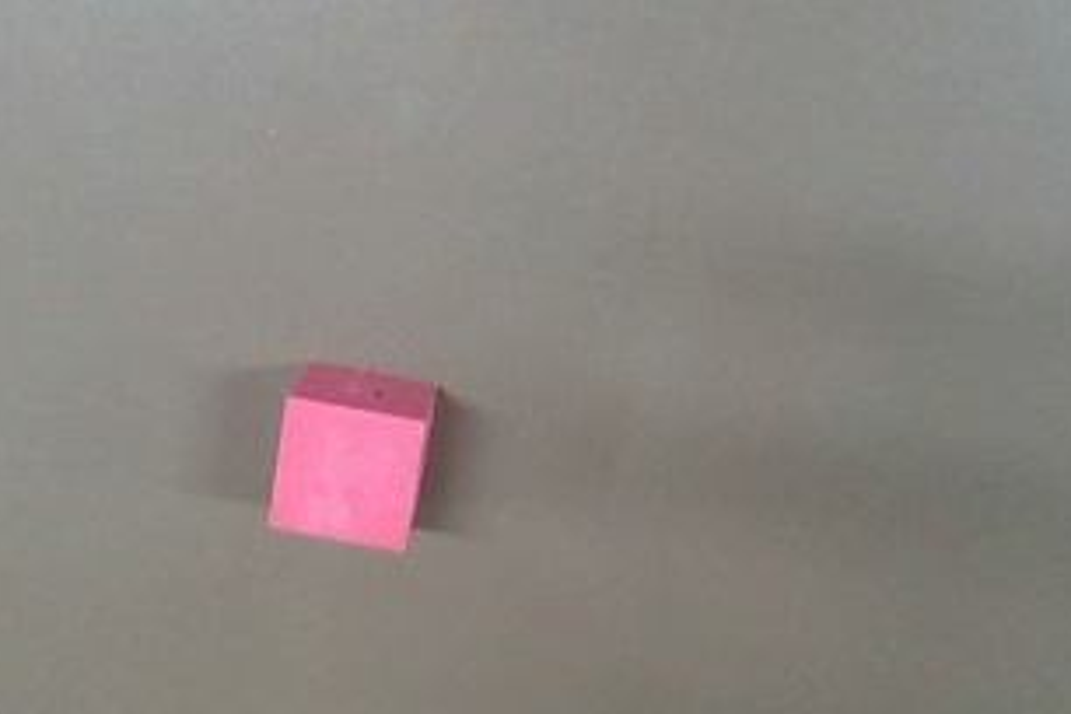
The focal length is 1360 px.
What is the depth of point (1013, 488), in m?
0.62
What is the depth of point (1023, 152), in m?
0.60
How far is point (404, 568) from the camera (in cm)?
63.8
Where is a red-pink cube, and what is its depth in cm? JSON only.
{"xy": [355, 425], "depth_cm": 56.7}
